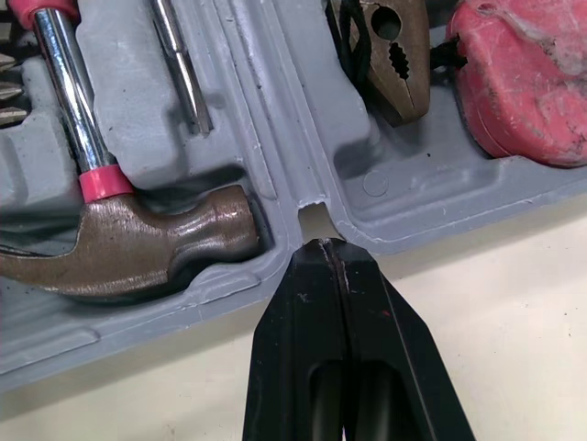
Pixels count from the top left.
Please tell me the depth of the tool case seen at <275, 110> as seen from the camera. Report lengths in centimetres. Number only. 9.3
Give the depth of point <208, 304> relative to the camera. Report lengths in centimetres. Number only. 9.0
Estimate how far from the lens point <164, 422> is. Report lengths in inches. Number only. 4.0
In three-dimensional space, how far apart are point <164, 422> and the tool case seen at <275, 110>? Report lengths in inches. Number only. 3.7
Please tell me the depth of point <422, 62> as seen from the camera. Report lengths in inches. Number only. 3.8
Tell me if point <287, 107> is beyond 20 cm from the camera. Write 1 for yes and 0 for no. 0
